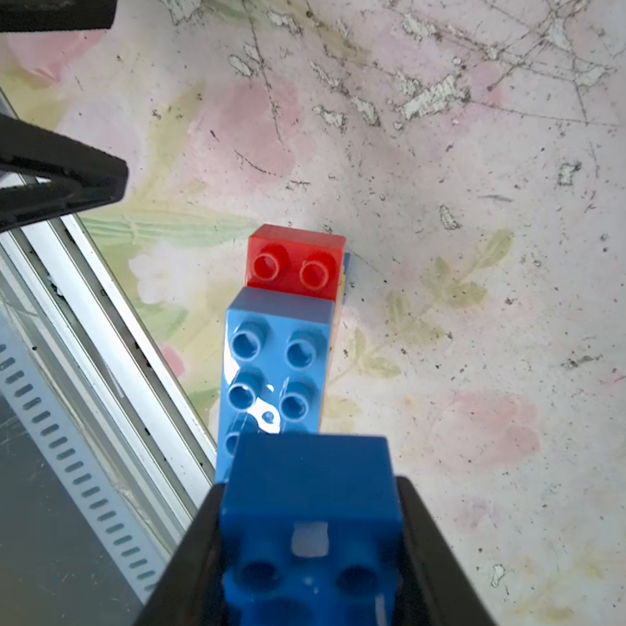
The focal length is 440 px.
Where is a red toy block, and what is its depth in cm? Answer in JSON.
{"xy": [293, 259], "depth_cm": 14.7}
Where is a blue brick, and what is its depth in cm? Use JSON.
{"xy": [311, 505], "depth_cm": 7.8}
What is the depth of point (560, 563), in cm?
28.9
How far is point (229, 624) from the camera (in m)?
0.08
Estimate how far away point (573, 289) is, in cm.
24.5
